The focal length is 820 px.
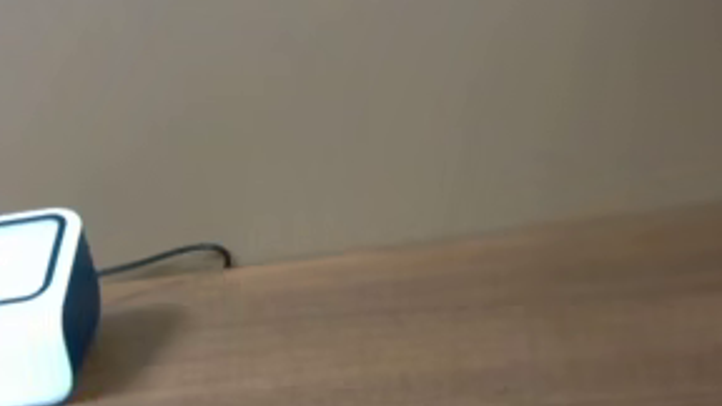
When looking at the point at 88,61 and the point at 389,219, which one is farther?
the point at 389,219

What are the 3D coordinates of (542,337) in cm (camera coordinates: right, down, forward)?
(10.8, 8.0, 48.2)

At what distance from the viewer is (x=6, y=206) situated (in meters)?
0.63

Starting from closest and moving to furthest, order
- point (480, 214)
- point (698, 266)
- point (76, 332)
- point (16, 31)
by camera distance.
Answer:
point (76, 332), point (698, 266), point (16, 31), point (480, 214)

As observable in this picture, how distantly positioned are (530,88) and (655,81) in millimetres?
89

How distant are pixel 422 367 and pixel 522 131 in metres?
0.22

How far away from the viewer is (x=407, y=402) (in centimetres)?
43.9

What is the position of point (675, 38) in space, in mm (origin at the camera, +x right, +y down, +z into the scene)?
(219, -113, 585)

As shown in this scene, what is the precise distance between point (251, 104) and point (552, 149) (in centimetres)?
22.4

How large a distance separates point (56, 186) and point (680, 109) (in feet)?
1.54

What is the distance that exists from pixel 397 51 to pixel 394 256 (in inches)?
5.93

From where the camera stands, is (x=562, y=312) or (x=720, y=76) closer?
(x=562, y=312)

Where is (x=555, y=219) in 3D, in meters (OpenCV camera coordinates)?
(0.149, 0.014, 0.634)

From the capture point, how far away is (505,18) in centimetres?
57.8

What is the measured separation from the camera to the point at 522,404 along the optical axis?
1.385ft

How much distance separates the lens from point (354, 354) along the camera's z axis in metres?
0.49

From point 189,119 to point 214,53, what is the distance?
5.2 centimetres

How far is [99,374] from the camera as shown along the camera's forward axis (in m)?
0.51

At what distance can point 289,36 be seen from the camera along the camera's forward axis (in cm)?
58.0

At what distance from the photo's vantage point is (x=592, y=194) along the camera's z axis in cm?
62.8

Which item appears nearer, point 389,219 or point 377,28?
point 377,28

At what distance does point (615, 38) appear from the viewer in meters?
0.58

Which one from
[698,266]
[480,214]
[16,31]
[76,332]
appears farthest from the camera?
[480,214]
